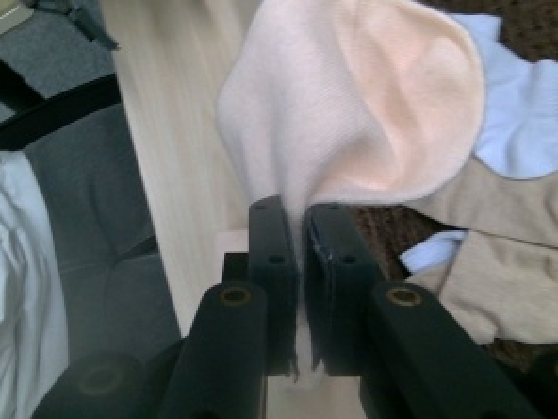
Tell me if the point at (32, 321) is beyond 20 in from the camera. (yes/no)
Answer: No
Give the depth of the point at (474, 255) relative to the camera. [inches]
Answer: 11.1
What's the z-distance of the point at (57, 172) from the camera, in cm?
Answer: 45.6
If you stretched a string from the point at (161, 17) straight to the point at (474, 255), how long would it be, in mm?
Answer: 333
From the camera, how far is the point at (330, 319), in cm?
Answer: 8.1
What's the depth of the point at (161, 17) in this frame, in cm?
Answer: 37.4
